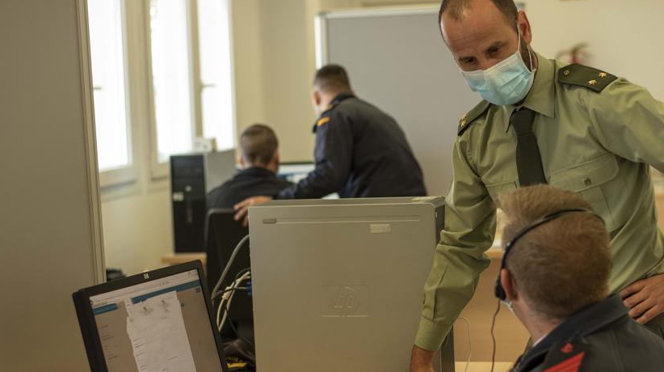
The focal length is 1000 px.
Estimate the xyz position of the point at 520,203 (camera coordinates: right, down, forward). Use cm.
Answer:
(28, 3, 146)

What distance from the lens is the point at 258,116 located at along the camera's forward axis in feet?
24.2

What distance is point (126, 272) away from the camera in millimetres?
5443

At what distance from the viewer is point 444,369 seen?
2.29 m

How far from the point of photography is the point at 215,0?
677 cm

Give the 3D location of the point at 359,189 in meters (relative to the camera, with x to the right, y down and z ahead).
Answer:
(0.13, 0.02, 4.80)

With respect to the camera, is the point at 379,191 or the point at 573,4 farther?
the point at 573,4

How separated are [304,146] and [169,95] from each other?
162cm

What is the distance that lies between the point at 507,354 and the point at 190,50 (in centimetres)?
308

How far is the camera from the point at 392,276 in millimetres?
2203

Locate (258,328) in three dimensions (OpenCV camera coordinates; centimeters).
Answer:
(-17, 33, 230)

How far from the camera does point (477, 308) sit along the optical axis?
4.03m

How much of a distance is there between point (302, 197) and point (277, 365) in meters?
2.48

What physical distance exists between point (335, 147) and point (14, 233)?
290 cm

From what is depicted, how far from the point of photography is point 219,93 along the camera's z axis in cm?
684

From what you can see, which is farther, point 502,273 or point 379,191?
point 379,191

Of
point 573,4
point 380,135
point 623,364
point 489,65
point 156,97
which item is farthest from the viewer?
point 573,4

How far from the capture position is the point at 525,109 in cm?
211

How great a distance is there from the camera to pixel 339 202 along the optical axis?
2239 millimetres

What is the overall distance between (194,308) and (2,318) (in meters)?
0.36

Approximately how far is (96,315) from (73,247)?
0.87ft

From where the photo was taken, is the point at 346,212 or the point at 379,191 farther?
the point at 379,191

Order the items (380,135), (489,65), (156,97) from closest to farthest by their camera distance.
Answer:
(489,65) → (380,135) → (156,97)
